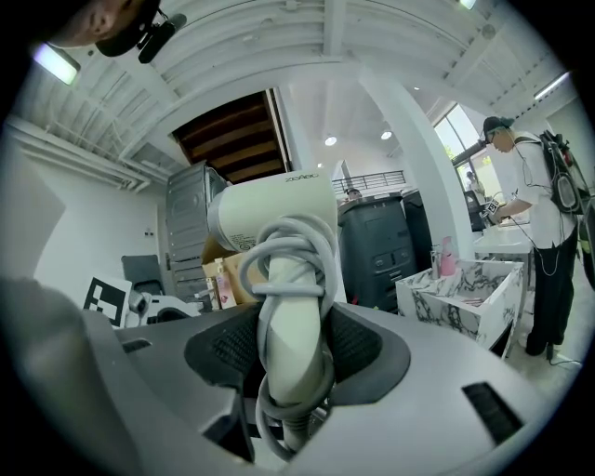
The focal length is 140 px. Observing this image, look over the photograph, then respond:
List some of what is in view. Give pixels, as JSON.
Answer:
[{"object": "dryer", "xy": [279, 218]}]

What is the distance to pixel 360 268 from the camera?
94.7 cm

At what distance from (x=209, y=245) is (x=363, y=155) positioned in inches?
228.48

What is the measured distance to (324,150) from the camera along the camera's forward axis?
4632 mm

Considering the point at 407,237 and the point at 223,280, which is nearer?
the point at 223,280

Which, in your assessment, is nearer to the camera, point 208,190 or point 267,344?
point 267,344

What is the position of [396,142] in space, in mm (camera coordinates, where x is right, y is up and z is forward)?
(3835, 3590, 4197)

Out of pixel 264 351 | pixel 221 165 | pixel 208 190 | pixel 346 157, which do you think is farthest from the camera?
pixel 346 157

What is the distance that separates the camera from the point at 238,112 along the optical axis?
1226mm

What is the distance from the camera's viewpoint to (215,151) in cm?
153.5

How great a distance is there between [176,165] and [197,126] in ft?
2.857

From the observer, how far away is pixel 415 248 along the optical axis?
967 millimetres

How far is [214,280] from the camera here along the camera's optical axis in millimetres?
636

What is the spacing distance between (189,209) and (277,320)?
130.5cm

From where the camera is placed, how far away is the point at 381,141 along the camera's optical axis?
429.7 centimetres

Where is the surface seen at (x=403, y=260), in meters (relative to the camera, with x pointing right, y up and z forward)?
(0.785, -0.190, 0.885)

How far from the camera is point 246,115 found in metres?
1.284

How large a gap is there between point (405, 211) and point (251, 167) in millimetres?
1984
